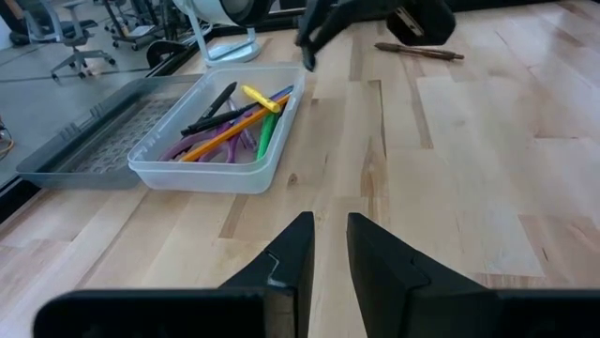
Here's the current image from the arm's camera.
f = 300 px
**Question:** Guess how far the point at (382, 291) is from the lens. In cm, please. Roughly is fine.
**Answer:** 7 centimetres

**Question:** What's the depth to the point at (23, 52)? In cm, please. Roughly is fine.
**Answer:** 397 centimetres

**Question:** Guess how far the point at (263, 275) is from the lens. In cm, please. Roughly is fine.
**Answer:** 6 centimetres

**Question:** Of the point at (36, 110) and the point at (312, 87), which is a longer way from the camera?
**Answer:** The point at (36, 110)

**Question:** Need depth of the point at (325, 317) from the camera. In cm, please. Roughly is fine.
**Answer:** 18 centimetres

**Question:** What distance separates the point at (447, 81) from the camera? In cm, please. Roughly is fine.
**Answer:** 38 centimetres

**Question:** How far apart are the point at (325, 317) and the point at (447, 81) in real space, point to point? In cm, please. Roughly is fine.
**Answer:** 33 centimetres

